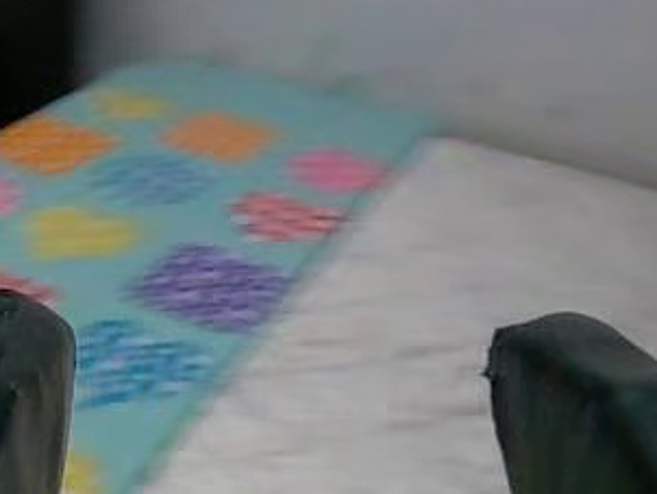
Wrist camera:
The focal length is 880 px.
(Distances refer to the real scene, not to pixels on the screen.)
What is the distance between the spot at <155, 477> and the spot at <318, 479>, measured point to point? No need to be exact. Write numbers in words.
thirteen centimetres

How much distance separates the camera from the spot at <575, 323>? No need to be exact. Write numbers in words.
ten centimetres

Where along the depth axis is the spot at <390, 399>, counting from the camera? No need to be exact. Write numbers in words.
seventy-nine centimetres

